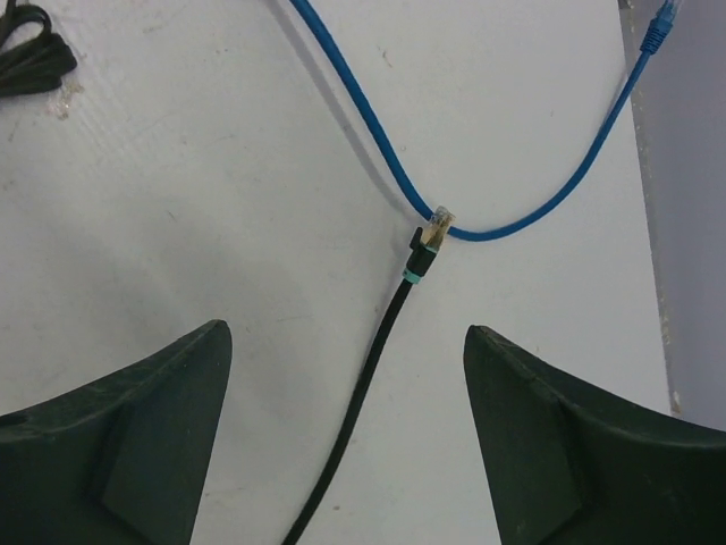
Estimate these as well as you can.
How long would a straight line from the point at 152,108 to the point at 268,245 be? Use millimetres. Measured in 3D, the distance from the point at 152,108 to the point at 268,245 is 80 millimetres.
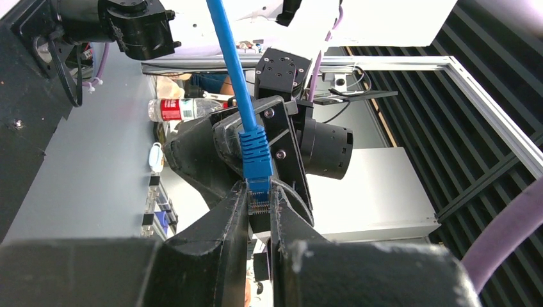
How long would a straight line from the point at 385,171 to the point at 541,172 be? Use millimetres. Measured in 3D, the distance from the point at 385,171 to the point at 541,172 is 2330 millimetres.
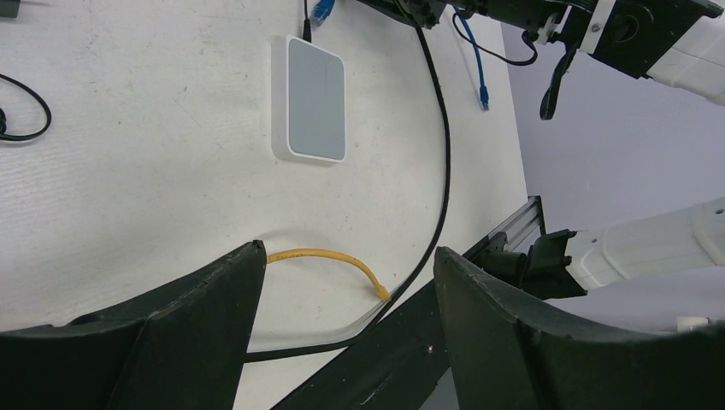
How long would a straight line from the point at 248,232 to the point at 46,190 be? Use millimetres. Measured in 3D, the distance from the point at 248,232 to the point at 46,190 is 130 millimetres.
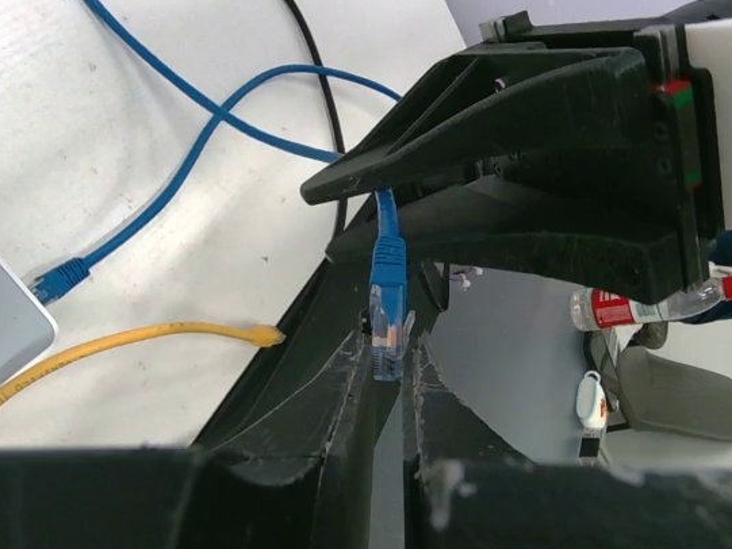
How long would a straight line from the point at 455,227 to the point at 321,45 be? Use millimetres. Measured in 3D, the distance from the point at 455,227 to the point at 321,45 is 360 millimetres.
